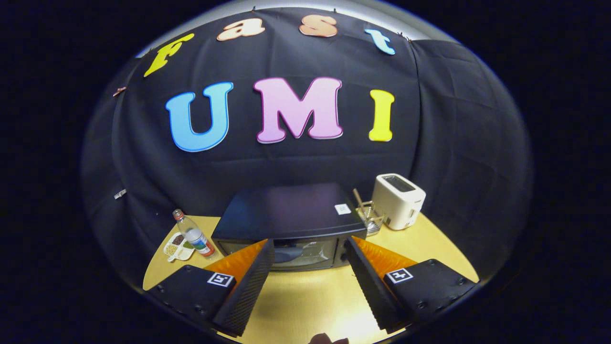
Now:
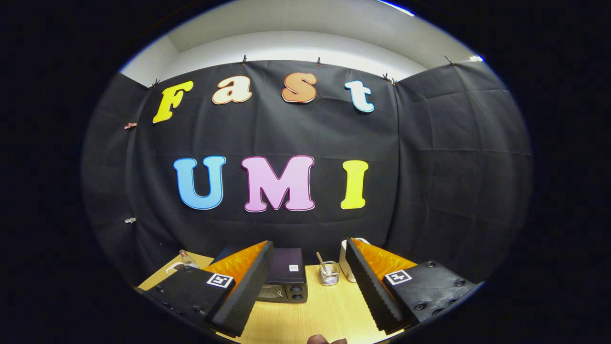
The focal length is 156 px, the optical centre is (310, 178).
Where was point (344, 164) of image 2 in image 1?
[372, 92]
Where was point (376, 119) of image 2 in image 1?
[397, 62]
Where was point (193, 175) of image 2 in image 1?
[190, 110]
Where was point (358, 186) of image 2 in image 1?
[385, 117]
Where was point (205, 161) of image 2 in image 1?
[206, 91]
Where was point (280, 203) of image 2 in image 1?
[303, 129]
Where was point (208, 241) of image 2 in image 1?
[212, 195]
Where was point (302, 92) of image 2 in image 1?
[322, 28]
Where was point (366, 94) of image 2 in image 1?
[386, 41]
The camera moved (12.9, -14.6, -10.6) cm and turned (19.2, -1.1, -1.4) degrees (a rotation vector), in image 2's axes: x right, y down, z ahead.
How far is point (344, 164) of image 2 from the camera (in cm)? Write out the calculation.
In image 1: (372, 92)
Lens distortion: too large to triangulate
Depth by eye ≈ 81.0 cm
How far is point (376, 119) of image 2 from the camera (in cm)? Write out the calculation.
In image 1: (397, 62)
Lens distortion: too large to triangulate
Depth by eye ≈ 87.0 cm
